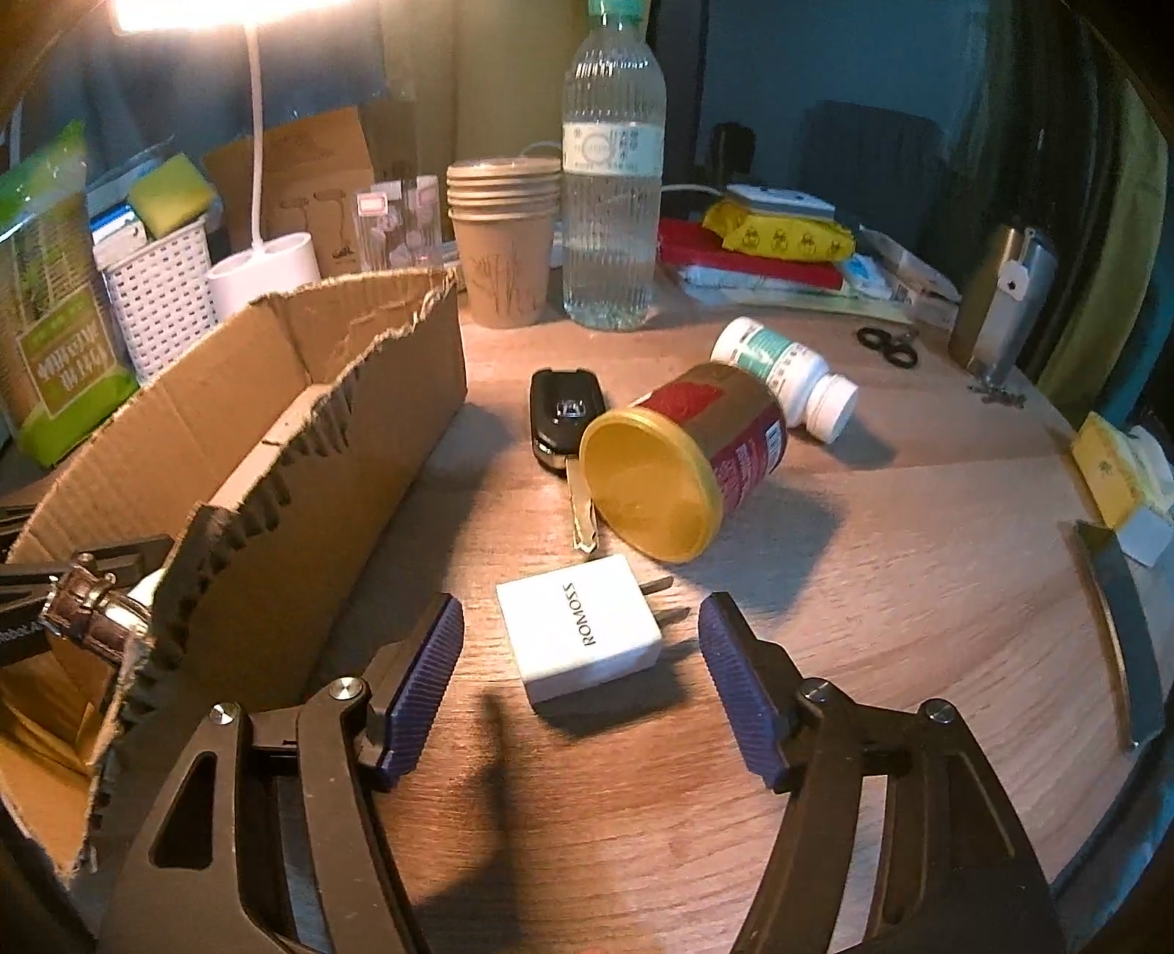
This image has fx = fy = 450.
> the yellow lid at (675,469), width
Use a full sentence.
A grasp on the yellow lid at (675,469) requires a jaw opening of about 54 mm.
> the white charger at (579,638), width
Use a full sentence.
A grasp on the white charger at (579,638) requires a jaw opening of about 40 mm.
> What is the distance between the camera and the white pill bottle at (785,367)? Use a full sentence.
The camera sees the white pill bottle at (785,367) at a depth of 200 mm.
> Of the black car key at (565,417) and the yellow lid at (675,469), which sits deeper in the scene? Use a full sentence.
Between the black car key at (565,417) and the yellow lid at (675,469), the greater distance from the camera belongs to the black car key.
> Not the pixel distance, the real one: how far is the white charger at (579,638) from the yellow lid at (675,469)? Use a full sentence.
A straight line from the white charger at (579,638) to the yellow lid at (675,469) would be 56 mm long.
